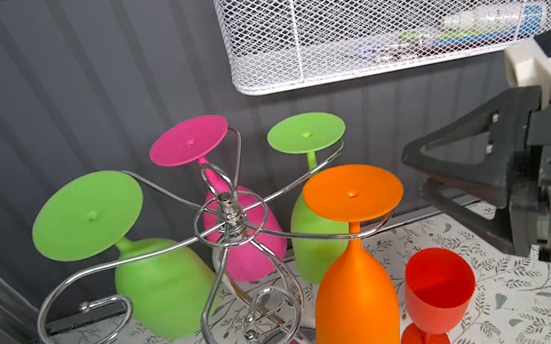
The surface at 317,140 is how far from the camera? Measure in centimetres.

I'd say 33.4 centimetres.

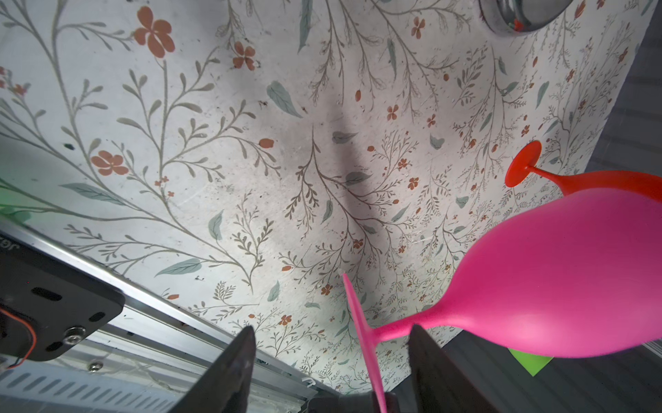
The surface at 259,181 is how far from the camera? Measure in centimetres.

I'd say 19.4 centimetres.

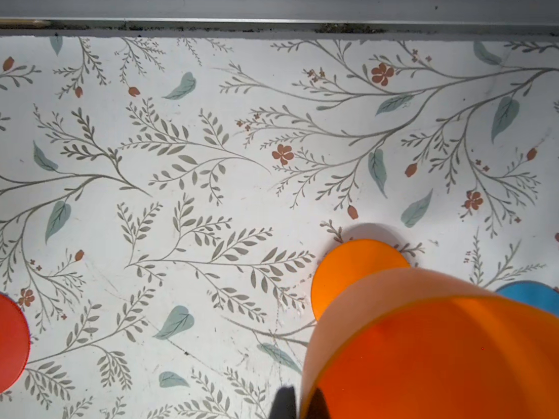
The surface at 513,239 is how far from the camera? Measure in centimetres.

I'd say 23.6 centimetres.

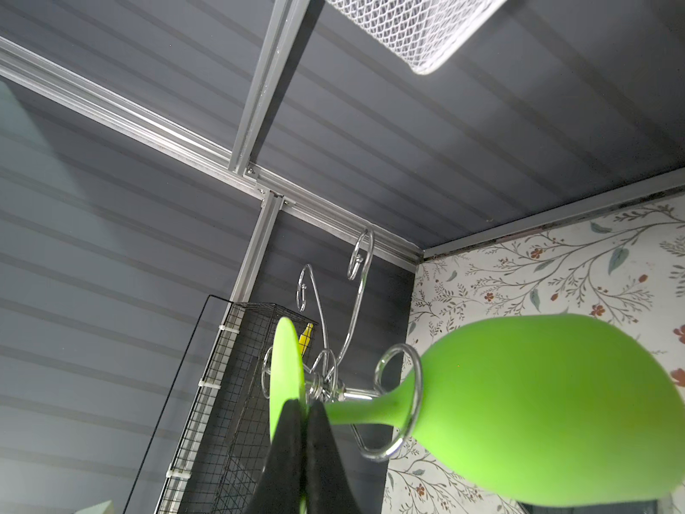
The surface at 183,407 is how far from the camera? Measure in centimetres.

I'd say 45.8 centimetres.

